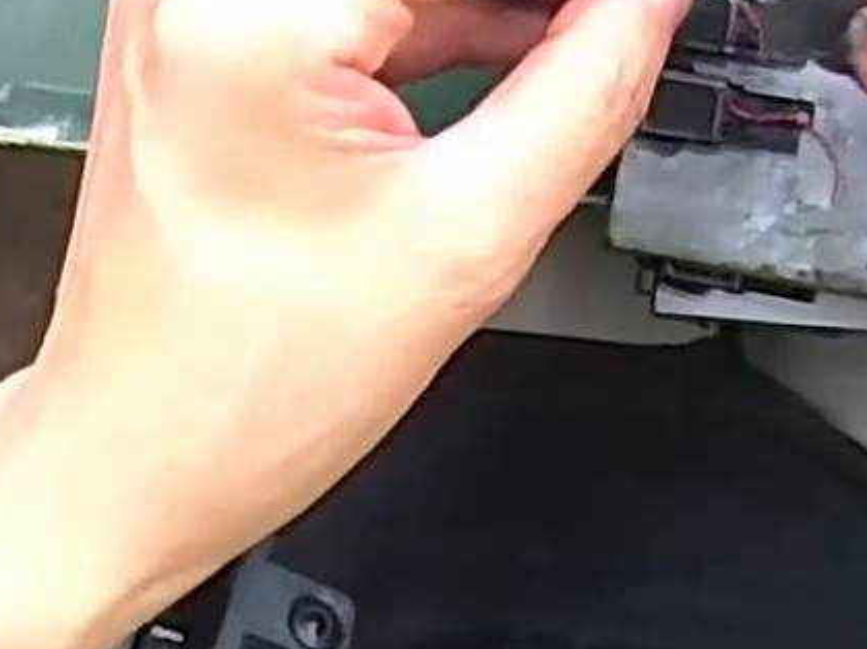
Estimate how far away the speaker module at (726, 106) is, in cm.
27.9
